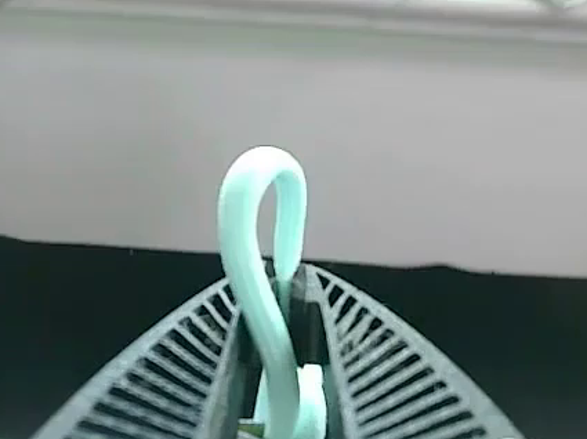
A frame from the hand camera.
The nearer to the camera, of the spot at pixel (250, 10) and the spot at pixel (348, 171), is the spot at pixel (250, 10).
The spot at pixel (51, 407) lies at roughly 49.5 cm from the camera.
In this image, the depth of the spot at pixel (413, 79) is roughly 40.8 cm.
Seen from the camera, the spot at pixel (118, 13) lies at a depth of 36.8 cm.
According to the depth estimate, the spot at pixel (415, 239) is 50.7 cm from the camera.
